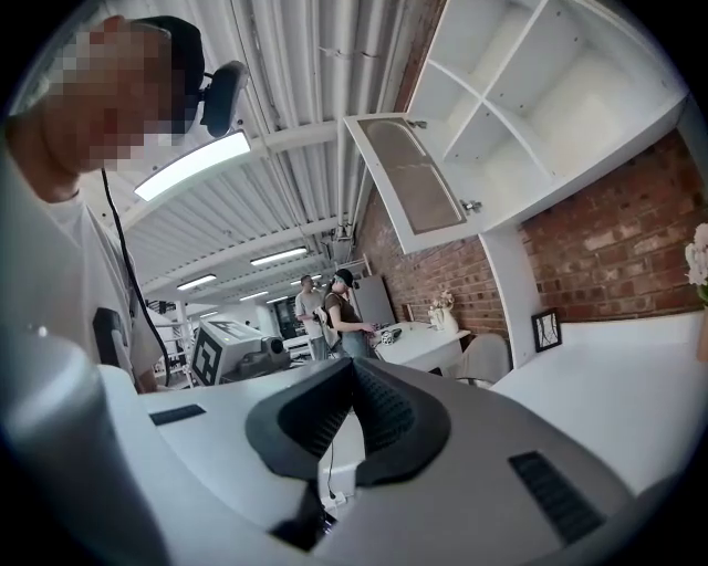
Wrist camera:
the spot at pixel column 428, row 364 or the cabinet door nearer to camera
Tell me briefly.
The cabinet door, I think.

